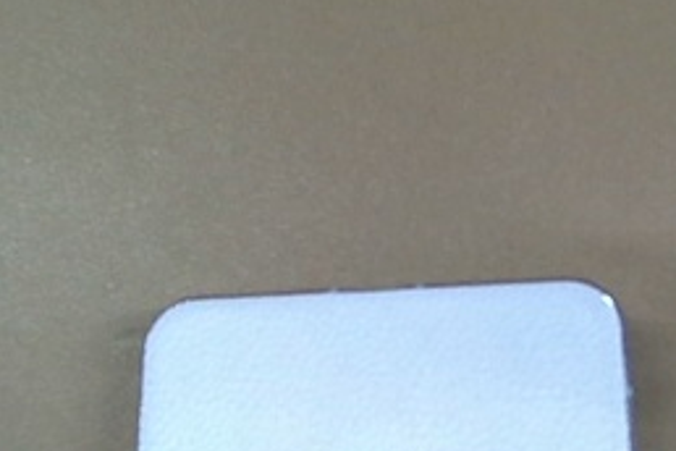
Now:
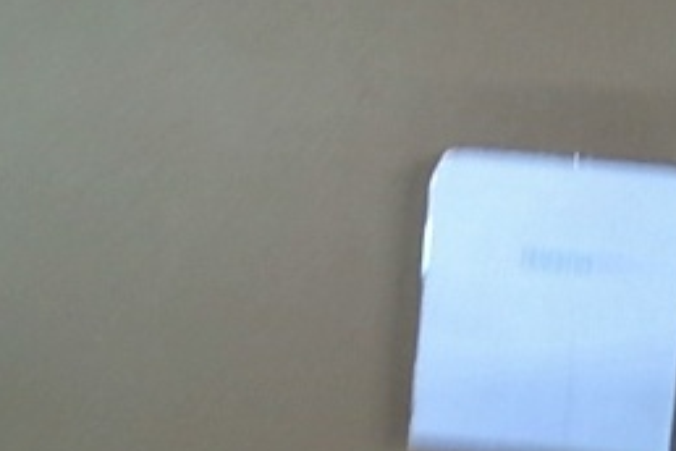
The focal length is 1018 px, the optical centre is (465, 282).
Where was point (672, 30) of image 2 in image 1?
[512, 157]
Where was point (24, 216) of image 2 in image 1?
out of view
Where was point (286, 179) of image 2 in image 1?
out of view
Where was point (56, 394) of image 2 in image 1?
out of view
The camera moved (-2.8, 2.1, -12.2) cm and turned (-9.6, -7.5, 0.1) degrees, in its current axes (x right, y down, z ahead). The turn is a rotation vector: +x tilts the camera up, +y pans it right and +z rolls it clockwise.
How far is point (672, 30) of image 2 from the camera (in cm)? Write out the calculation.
Same point in image 1: (512, 157)
Lens distortion: small
With the camera's turn undone = (512, 157) rotated by (9.6, 7.5, -0.1) degrees = (651, -25)
Shift in y = -25 - 30 = -55 px
Pixels from centre = -25 - 282 = -307 px
Depth = (focal length × move down - pixels from centre × move ahead) / shift = (1018 × 2.1 - (-307) × (-12.2)) / (-55) = (2137.8 - 3745.4) / (-55) = -1607.6 / (-55) = 29.2 cm
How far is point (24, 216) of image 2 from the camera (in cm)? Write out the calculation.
Same point in image 1: out of view, so can't triangulate
Depth ≈ 30.1 cm
